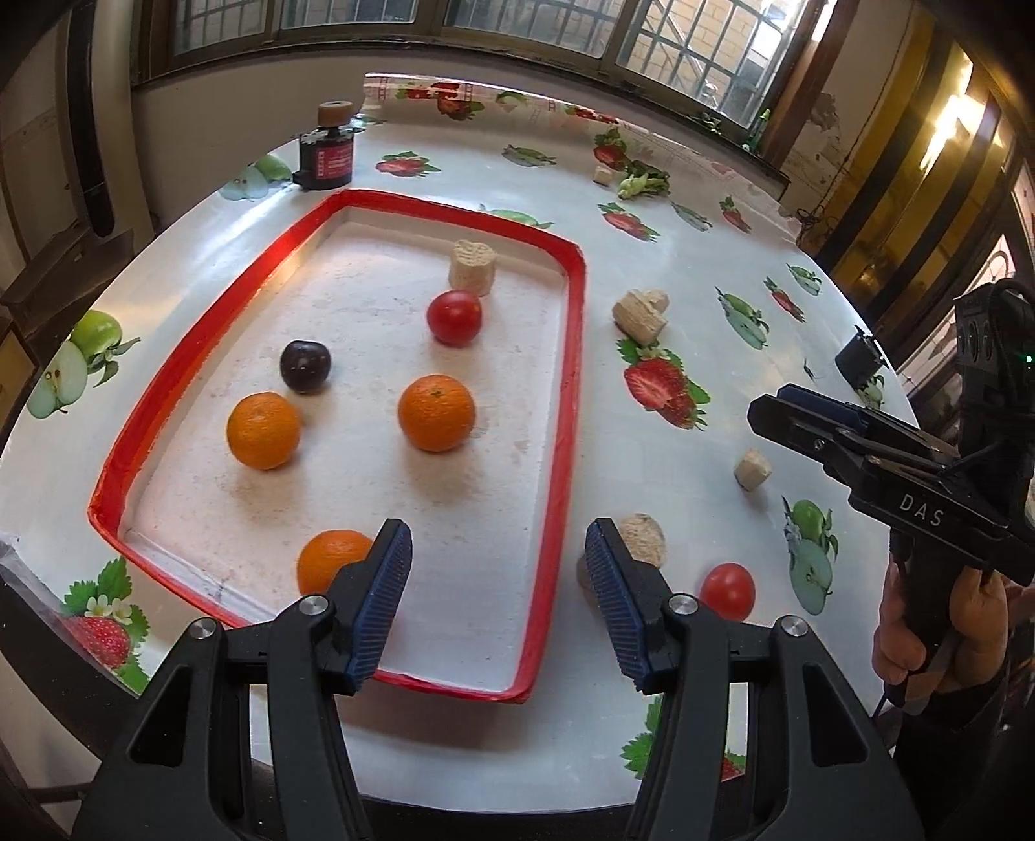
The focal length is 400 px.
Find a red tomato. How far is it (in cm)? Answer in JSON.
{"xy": [454, 314], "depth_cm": 21.5}
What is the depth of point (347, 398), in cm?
19.7
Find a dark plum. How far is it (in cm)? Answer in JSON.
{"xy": [303, 360], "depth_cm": 17.8}
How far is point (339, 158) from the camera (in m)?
0.305
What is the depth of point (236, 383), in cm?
18.6
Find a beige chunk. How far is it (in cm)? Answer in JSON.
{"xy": [472, 267], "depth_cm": 23.7}
